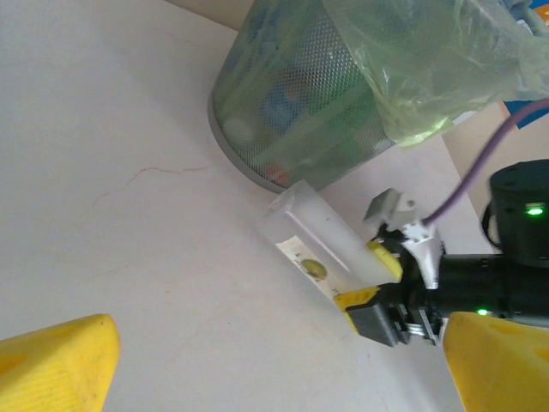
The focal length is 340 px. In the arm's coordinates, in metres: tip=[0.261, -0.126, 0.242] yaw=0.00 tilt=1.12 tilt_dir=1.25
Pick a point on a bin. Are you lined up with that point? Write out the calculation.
Bin: pixel (292, 112)
Going straight down, the gripper lands at: (116, 389)
Offset right in the picture ≈ 0.083 m
Offset up in the picture ≈ 0.237 m
Picture right, in the arm's axes = (cos(yaw), sin(yaw)) = (cos(0.00), sin(0.00)) = (1.000, 0.000)
Picture up, in the arm's axes = (-sin(yaw), cos(yaw)) = (0.000, 1.000)
Move = offset right * picture right + offset up * picture up = 0.083 * (1.000, 0.000) + 0.237 * (0.000, 1.000) = (0.083, 0.237) m
Target = tip + move = (0.261, -0.126) + (0.083, 0.237) = (0.344, 0.111) m
Distance to move = sqrt(0.083^2 + 0.237^2) = 0.251 m
Lined up (within 0.02 m)? 0.251 >= 0.02, so no
